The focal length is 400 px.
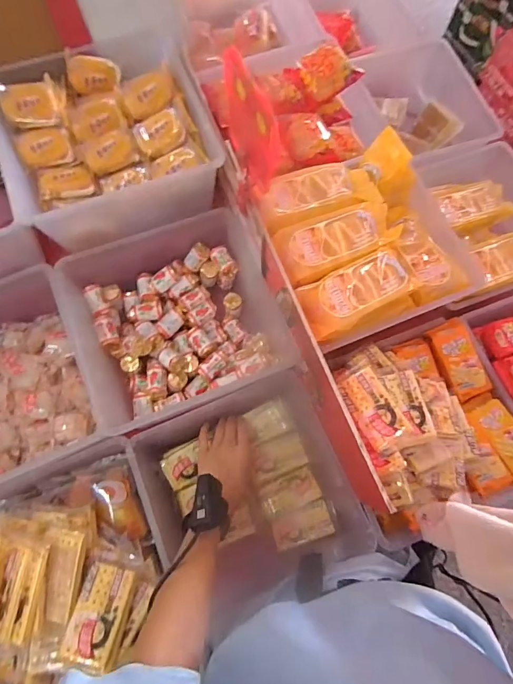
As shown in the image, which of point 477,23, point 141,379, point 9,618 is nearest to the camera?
point 9,618

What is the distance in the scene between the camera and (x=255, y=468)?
0.697 m

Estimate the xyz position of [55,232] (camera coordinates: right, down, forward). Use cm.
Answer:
(-28.4, -15.5, 55.9)

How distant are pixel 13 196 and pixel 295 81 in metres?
0.514

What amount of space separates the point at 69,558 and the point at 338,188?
635 mm

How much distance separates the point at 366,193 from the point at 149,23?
1.352 feet

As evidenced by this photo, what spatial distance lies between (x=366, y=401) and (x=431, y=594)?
226 mm

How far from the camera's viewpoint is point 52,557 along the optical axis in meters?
0.491

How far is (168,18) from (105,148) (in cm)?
21.1

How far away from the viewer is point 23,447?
0.616 m

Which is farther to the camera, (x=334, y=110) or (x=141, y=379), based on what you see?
(x=334, y=110)

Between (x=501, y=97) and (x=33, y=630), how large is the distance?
1985 mm

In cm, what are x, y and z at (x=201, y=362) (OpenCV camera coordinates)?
(-9.1, 3.5, 66.2)

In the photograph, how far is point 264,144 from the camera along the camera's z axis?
2.238ft

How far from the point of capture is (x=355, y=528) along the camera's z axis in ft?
2.019

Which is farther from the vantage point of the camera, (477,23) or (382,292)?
(477,23)

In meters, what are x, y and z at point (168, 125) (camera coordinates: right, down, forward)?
(-0.129, -0.319, 0.582)

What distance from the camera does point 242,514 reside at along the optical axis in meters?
0.681

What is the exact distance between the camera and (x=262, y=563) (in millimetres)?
665

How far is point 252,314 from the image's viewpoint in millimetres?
701

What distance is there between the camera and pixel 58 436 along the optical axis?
584mm

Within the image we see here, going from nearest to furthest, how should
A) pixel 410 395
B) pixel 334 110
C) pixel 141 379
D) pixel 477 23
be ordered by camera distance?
pixel 410 395 → pixel 141 379 → pixel 334 110 → pixel 477 23

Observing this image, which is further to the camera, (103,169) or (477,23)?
(477,23)
